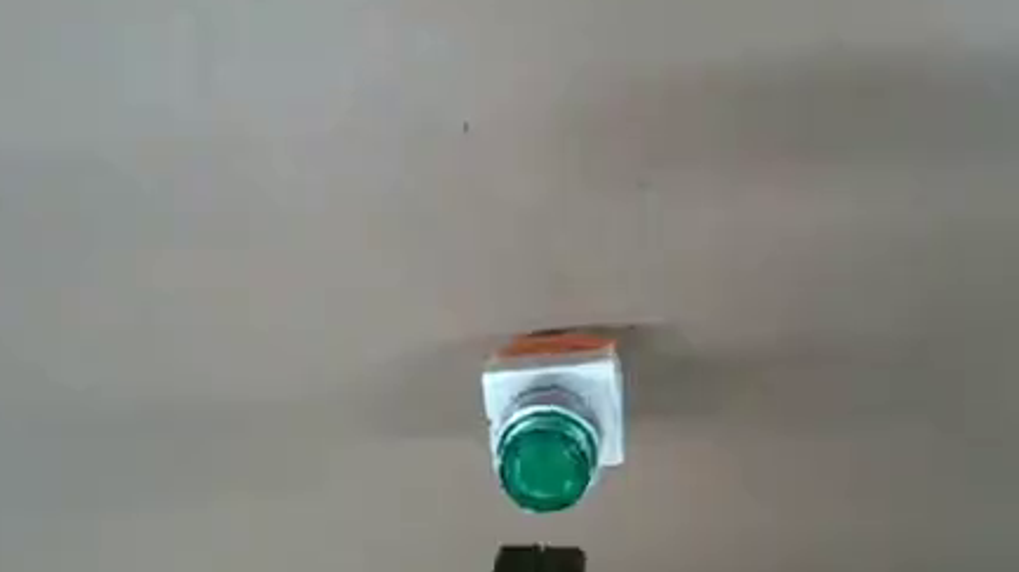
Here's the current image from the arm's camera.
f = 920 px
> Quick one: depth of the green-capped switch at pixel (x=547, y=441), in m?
About 0.218 m
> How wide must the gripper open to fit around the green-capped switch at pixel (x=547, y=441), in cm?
About 2.5 cm
